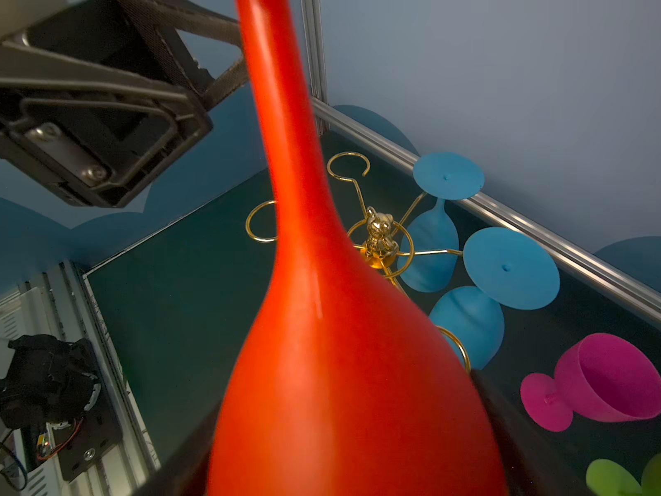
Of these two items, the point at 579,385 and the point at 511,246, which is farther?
the point at 579,385

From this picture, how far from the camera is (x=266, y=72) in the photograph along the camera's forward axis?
5.0cm

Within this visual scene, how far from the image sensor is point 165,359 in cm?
53.1

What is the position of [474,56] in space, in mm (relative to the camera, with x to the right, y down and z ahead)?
(256, -318, 453)

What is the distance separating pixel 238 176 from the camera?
81.1cm

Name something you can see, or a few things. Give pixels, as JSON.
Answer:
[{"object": "magenta glass", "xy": [607, 377]}]

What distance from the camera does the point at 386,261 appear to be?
26.2cm

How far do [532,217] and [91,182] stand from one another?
67.3cm

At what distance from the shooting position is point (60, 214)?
0.628 metres

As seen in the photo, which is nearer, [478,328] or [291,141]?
[291,141]

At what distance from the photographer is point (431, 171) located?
297 millimetres

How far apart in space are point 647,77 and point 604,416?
39.7 centimetres

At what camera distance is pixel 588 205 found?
0.455 meters

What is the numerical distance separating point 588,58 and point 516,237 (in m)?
0.327

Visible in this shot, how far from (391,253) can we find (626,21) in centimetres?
41.6

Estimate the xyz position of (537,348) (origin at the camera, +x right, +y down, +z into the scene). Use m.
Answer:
(0.363, 0.163, 0.470)

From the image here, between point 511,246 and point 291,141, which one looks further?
point 511,246

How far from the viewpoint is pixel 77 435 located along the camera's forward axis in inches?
18.63
